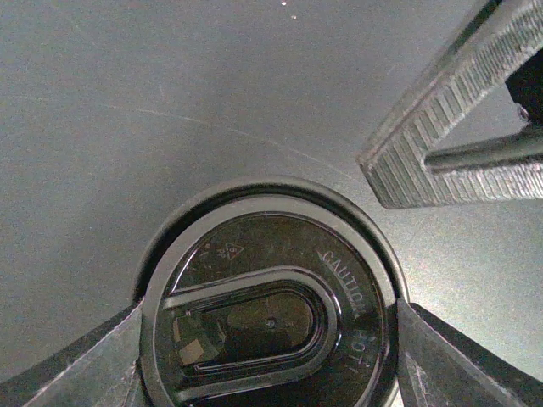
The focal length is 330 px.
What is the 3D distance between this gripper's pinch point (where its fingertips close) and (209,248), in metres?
0.029

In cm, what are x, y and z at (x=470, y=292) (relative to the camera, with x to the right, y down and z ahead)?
(12.6, 5.5, 20.9)

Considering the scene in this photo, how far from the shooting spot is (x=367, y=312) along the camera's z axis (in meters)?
0.091

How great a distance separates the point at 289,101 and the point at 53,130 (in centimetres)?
15.1

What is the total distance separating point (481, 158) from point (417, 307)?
4.8cm

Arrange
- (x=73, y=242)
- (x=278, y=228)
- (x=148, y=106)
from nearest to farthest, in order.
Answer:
(x=278, y=228), (x=73, y=242), (x=148, y=106)

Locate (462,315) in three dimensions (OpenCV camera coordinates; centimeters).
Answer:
(11.9, 6.8, 20.5)

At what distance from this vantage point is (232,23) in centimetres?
23.4

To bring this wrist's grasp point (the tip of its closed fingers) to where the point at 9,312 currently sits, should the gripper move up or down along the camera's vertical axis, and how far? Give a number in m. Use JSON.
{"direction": "down", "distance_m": 0.025}

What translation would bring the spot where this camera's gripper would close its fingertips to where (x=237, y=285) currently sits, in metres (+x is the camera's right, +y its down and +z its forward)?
(-0.011, -0.010, 0.002)

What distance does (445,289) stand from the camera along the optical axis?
0.682 feet

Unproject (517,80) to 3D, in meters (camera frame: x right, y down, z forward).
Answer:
(0.079, -0.041, 0.107)

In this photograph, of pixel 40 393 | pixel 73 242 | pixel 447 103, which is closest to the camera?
pixel 40 393

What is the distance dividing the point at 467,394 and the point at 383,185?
52mm

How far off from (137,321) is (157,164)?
13.6cm

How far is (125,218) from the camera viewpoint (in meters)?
0.196

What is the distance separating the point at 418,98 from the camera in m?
0.086

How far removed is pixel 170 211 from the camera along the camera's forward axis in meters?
0.200

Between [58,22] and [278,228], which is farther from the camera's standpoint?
[58,22]

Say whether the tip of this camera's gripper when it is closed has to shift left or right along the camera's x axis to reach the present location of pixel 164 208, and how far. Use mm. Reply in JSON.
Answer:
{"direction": "left", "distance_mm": 65}

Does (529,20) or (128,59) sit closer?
(529,20)

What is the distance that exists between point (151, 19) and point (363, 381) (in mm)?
249

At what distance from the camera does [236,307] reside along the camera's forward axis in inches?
3.84

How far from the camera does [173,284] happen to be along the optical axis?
9.8cm

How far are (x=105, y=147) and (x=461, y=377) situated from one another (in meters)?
0.210

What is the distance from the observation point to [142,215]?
7.78 inches

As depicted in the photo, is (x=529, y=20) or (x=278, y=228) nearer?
(x=529, y=20)
